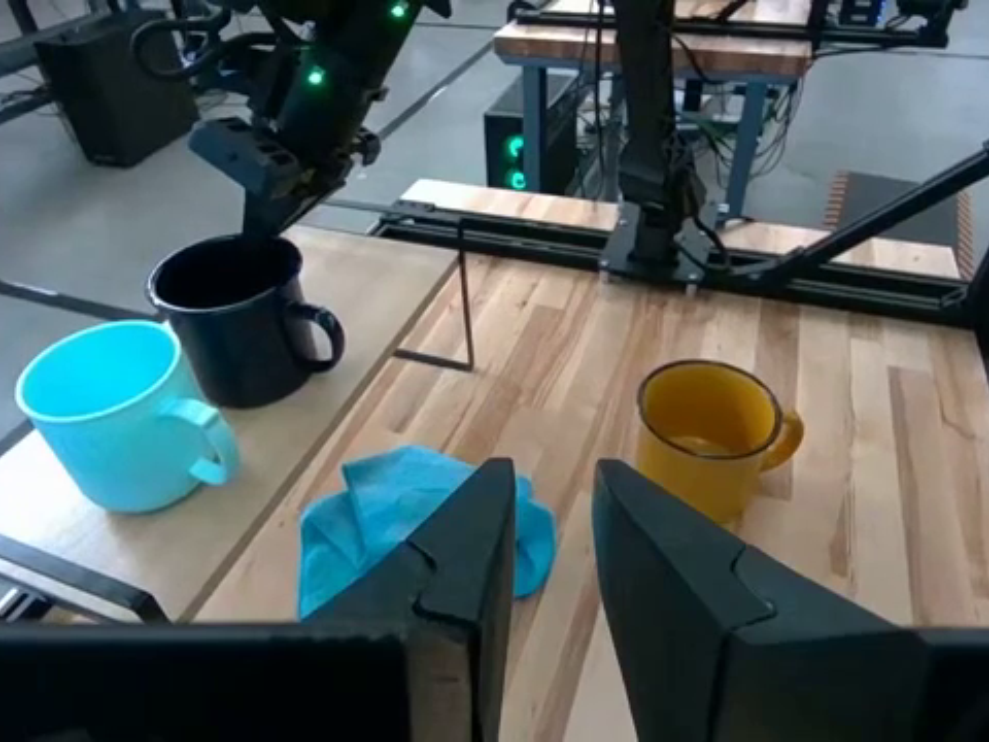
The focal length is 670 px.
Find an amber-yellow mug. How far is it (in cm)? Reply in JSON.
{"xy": [720, 433], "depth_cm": 58.8}
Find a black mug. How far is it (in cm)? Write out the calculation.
Position in the image: (221, 287)
Edge pixels: (205, 242), (291, 393)
Size in the image = sqrt((291 - 205)^2 + (393 - 242)^2) = 174 px
Actual size ≈ 12.3 cm
Depth = focal length * actual size / size in the image = 670 * 12.3 / 174 = 47.4 cm
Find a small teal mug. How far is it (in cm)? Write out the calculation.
Position in the image: (139, 440)
Edge pixels: (75, 334), (173, 501)
Size in the image = sqrt((173 - 75)^2 + (501 - 334)^2) = 194 px
Actual size ≈ 11.4 cm
Depth = focal length * actual size / size in the image = 670 * 11.4 / 194 = 39.4 cm
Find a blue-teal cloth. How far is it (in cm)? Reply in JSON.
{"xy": [404, 481], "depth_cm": 56.6}
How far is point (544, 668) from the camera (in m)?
0.479
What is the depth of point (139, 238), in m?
2.774
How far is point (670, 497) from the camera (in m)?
0.090
